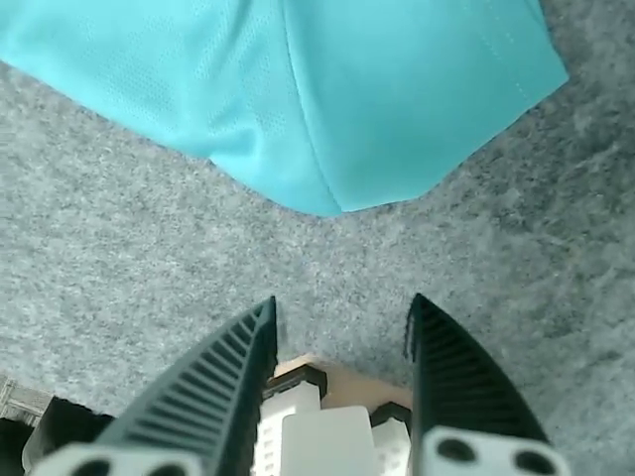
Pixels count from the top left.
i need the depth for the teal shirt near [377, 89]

15.7 centimetres

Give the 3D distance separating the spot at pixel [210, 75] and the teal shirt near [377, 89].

5.7 centimetres

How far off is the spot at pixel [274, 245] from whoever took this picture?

19.4 centimetres

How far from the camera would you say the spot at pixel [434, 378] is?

9.4 centimetres

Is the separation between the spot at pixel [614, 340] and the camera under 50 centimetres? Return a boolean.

true

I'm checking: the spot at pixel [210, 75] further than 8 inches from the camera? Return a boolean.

false

